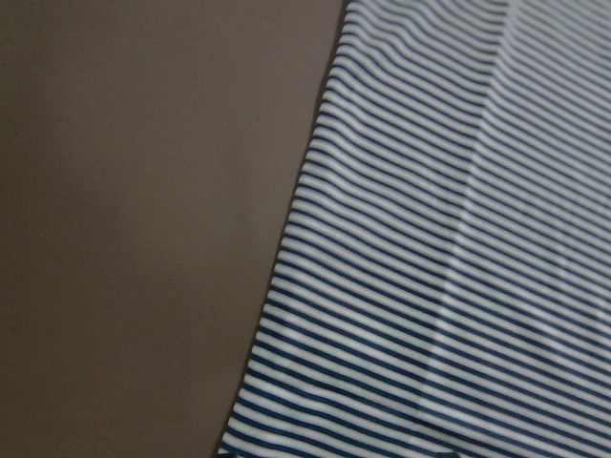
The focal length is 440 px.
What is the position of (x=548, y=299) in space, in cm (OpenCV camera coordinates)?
(17.1, 4.8, 31.3)

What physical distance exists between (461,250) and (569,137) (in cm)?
14.3

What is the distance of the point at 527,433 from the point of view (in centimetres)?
28.7

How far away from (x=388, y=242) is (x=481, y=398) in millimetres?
116

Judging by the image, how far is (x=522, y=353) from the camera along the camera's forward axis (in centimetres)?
29.8

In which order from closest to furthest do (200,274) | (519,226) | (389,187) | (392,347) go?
1. (200,274)
2. (392,347)
3. (389,187)
4. (519,226)

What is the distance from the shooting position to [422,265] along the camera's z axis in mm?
292

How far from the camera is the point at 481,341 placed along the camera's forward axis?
0.291 meters

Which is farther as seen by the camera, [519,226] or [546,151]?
[546,151]

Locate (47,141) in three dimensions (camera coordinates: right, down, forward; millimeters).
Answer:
(-137, -48, 235)

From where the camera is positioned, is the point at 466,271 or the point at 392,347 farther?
the point at 466,271

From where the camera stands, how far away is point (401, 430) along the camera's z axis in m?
0.266

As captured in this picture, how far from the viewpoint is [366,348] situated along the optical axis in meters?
0.269

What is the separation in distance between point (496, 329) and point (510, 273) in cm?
4.1

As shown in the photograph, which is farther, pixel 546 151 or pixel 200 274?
pixel 546 151

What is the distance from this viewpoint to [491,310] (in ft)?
0.979

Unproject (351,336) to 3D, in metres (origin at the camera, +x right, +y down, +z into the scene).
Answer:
(0.028, 0.063, 0.268)

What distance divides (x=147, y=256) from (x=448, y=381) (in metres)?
0.196

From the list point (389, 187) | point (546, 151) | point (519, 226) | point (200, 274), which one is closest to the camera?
point (200, 274)

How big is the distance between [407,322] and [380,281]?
31 mm

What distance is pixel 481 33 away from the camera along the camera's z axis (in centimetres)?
35.1

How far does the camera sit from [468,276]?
300mm

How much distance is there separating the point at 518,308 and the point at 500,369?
1.73 inches
